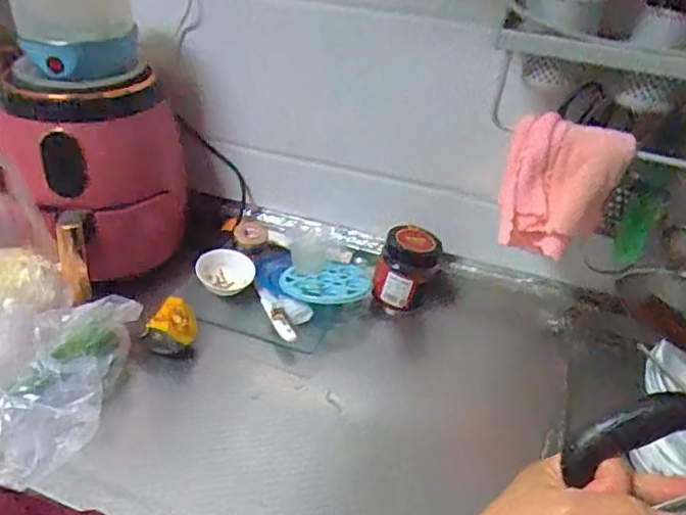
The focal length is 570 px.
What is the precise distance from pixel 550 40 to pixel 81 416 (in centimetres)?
65.4

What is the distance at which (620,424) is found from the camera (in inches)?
11.41

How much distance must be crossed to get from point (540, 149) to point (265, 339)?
443 millimetres

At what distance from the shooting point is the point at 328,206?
3.618 ft

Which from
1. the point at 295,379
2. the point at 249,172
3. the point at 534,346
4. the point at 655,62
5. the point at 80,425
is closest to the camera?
the point at 655,62

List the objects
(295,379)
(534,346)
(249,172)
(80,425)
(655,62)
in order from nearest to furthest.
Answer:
(655,62), (80,425), (295,379), (534,346), (249,172)

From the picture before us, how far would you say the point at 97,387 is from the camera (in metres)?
0.651

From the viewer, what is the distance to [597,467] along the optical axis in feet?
0.960

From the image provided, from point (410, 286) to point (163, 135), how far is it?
461mm

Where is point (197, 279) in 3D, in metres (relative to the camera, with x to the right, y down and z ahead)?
(-0.226, 0.034, 0.883)

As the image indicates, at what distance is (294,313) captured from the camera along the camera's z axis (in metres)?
0.830

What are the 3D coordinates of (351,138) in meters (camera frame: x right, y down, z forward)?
(0.017, -0.236, 1.130)

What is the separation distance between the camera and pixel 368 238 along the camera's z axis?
3.077ft

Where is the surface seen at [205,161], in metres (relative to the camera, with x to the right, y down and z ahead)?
(-0.242, -0.168, 1.002)

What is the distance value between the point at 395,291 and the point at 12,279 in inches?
20.84

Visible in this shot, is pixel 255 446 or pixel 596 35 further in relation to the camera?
pixel 255 446

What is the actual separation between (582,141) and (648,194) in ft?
0.485

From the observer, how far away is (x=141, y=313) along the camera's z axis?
747 mm

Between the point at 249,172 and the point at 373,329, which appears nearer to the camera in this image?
the point at 373,329

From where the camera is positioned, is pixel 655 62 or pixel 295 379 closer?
pixel 655 62

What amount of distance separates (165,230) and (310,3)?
603mm

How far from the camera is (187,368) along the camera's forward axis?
0.764m

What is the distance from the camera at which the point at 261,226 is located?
0.953 m
